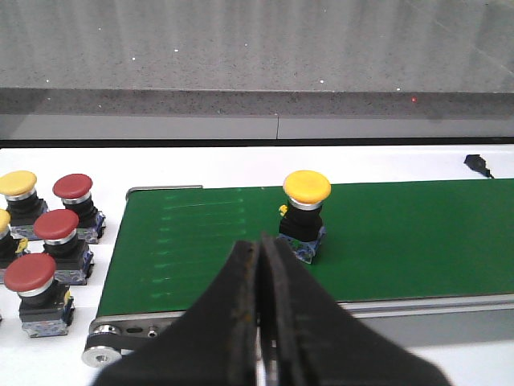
- Suppose the planner mirrors the frame horizontally. Which side, left or right, holds the red mushroom-head push button at (x=58, y=224)?
= right
- For someone facing the camera, would it be right to tell them the yellow button at (x=307, y=186) is on their left compared to the red cap at (x=33, y=269)?
= yes
- Would it be wrong to say the red mushroom-head push button at (x=58, y=224) is in the left half of the picture?
= no
